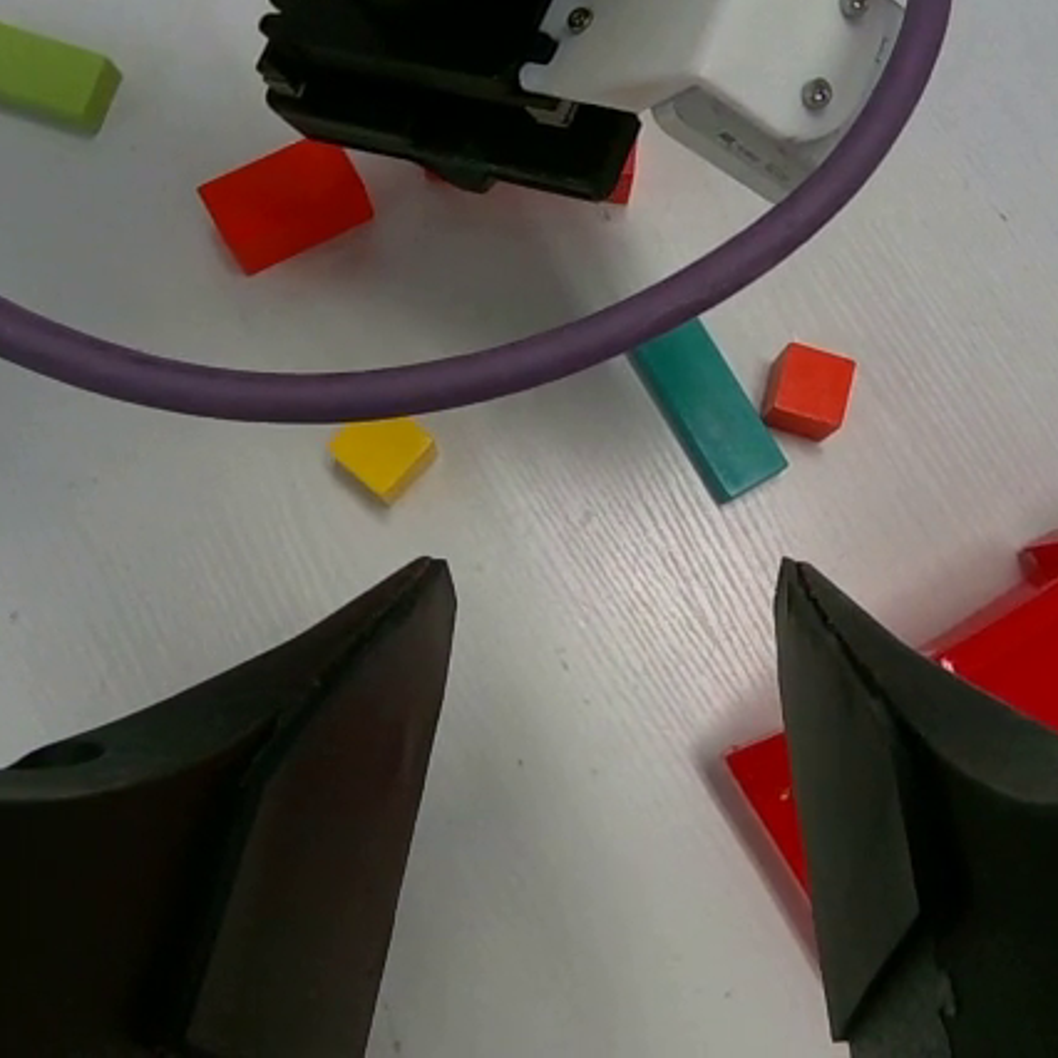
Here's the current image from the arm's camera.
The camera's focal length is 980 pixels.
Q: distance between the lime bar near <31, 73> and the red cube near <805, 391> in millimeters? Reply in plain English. From the lime bar near <31, 73> to the red cube near <805, 391> it is 290 millimetres.
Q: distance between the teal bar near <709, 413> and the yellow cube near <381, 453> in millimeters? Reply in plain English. From the teal bar near <709, 413> to the yellow cube near <381, 453> it is 112 millimetres.
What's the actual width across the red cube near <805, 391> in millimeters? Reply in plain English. To grasp the red cube near <805, 391>, the gripper must open about 28 millimetres.
